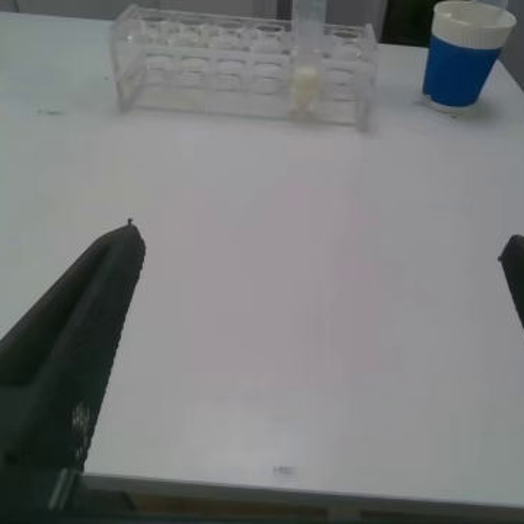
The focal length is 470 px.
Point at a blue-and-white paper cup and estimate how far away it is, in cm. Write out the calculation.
Location: (469, 28)
Opposite edges: (429, 51), (495, 61)
Size in pixels = sqrt((495 - 429)**2 + (61 - 51)**2) = 67 px
Real size ~ 6.4 cm
Distance = focal length * real size / size in pixels = 470 * 6.4 / 67 = 44.9 cm
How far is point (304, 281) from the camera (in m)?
0.306
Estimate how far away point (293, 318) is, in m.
0.285
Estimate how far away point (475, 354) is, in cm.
27.3
